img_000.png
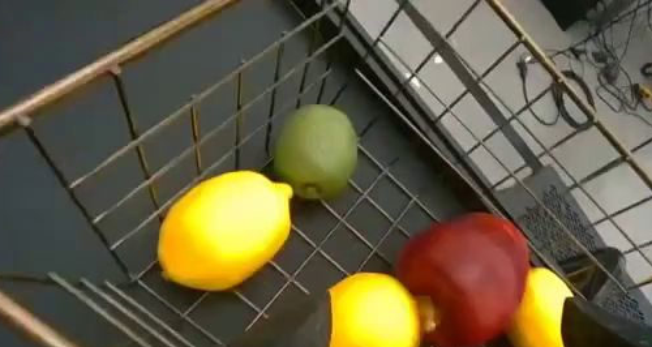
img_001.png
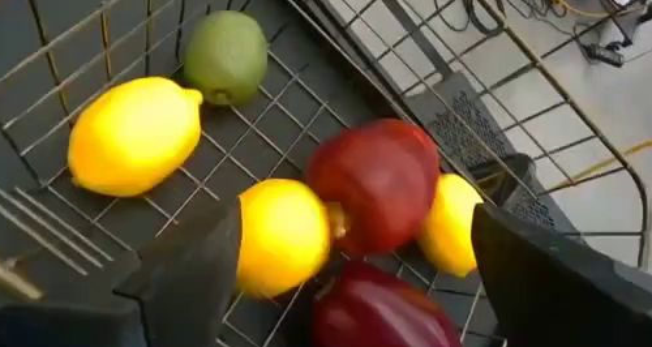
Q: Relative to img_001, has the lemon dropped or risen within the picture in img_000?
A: dropped
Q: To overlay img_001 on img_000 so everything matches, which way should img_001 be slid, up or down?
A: down
